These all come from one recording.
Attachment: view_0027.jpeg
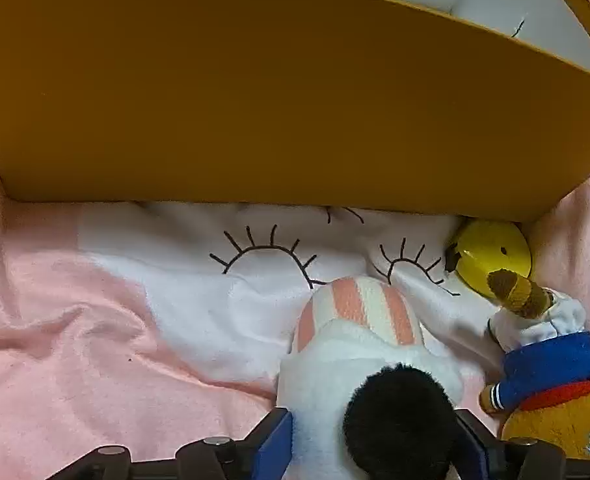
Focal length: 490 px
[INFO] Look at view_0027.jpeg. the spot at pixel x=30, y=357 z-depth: 163 millimetres.
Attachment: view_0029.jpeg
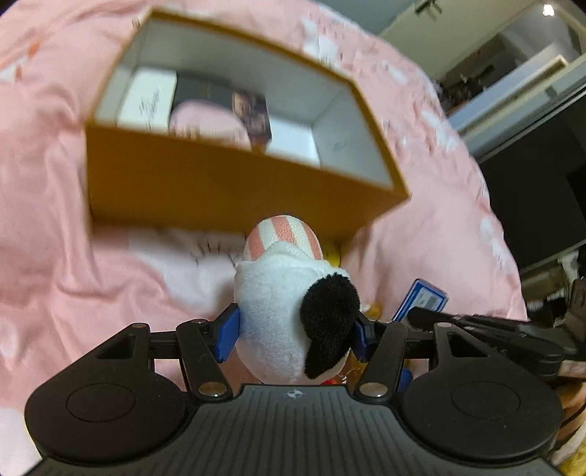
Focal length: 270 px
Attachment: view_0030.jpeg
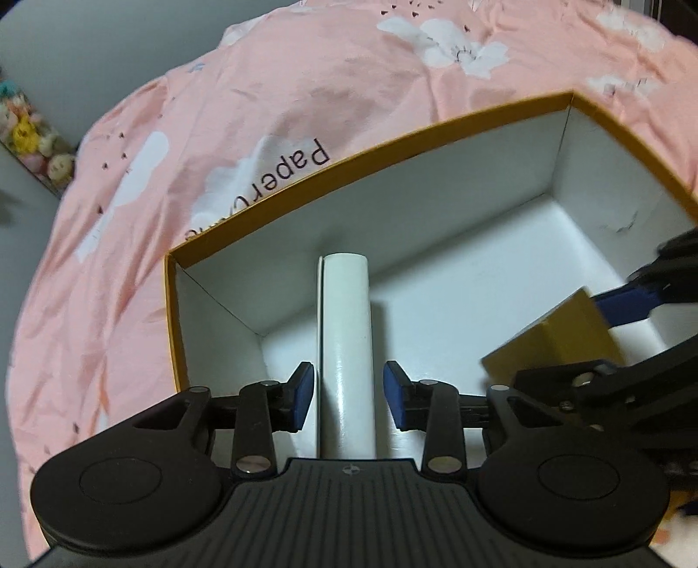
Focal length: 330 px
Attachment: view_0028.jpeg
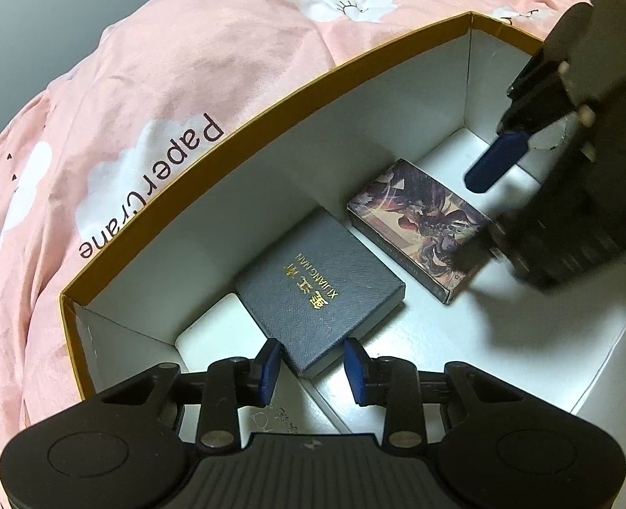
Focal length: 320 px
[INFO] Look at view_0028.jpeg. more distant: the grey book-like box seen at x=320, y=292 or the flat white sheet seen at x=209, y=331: The flat white sheet.
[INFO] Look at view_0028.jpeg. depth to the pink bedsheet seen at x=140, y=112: 233 millimetres.
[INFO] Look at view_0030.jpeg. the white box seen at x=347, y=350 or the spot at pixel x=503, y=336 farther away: The spot at pixel x=503, y=336.
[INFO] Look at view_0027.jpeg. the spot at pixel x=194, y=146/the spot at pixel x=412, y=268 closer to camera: The spot at pixel x=194, y=146.
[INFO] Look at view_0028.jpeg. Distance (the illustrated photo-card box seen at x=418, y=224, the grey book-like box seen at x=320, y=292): 67 millimetres.
